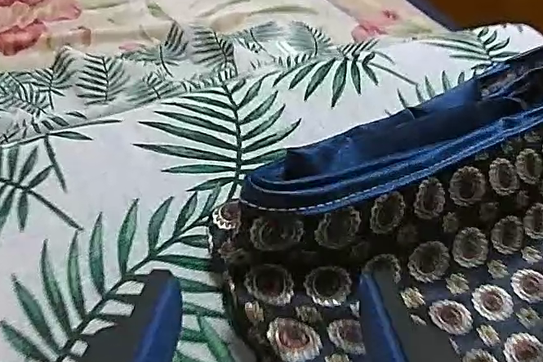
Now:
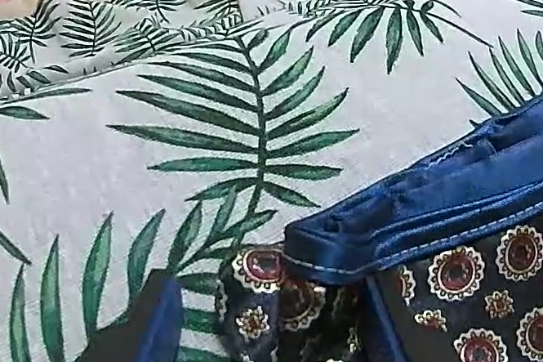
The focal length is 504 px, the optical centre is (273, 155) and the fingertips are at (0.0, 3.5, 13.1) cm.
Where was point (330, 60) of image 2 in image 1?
[289, 99]
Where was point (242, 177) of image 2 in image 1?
[224, 177]
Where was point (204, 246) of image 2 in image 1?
[198, 218]
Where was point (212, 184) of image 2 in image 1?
[204, 181]
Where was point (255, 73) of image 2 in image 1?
[236, 110]
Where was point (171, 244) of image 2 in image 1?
[177, 218]
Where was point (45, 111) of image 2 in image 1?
[88, 134]
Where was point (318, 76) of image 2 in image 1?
[280, 111]
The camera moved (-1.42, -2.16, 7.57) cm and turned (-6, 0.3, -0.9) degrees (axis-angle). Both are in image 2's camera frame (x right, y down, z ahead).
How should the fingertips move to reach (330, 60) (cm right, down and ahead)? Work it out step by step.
In image 1: (289, 99)
Lens distortion: small
With the camera's turn undone = (289, 99) rotated by (6, -0.3, 0.9) degrees = (288, 45)
Shift in x = 288 − 330 = -42 px
Pixels from centre = 288 − 273 = 15 px
Depth = (focal length × move right − pixels from centre × move ahead) ÷ shift = (504 × (-1.42) − 15 × 7.57) ÷ (-42) = (-715.68 − 113.55) ÷ (-42) = -829.23 ÷ (-42) = 19.7 cm
Right of the camera = (x − centre x) × depth ÷ focal length = (330 − 273) × 19.7 ÷ 504 = 2.2 cm
Down from the camera = (y − centre y) × depth ÷ focal length = (60 − 155) × 19.7 ÷ 504 = -3.7 cm
Offset = (right, down, depth) − fingertips = (2.2, -3.7, 19.7) − (0.0, 3.5, 13.1) = (2.2, -7.2, 6.6) cm
Between the fingers? no
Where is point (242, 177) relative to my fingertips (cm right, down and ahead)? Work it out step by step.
In image 1: (224, 177)
Lens distortion: small
With the camera's turn undone = (224, 177) rotated by (6, -0.3, 0.9) degrees = (221, 123)
Shift in y = 123 − 177 = -54 px
Pixels from centre = 123 − 155 = -32 px
Depth = (focal length × move down − pixels from centre × move ahead) ÷ shift = (504 × (-2.16) − (-32) × 7.57) ÷ (-54) = (-1088.64 − (-242.24)) ÷ (-54) = -846.4 ÷ (-54) = 15.7 cm
Right of the camera = (x − centre x) × depth ÷ focal length = (242 − 273) × 15.7 ÷ 504 = -1.0 cm
Down from the camera = (y − centre y) × depth ÷ focal length = (177 − 155) × 15.7 ÷ 504 = 0.7 cm
Offset = (right, down, depth) − fingertips = (-1.0, 0.7, 15.7) − (0.0, 3.5, 13.1) = (-1.0, -2.8, 2.6) cm
Between the fingers? no
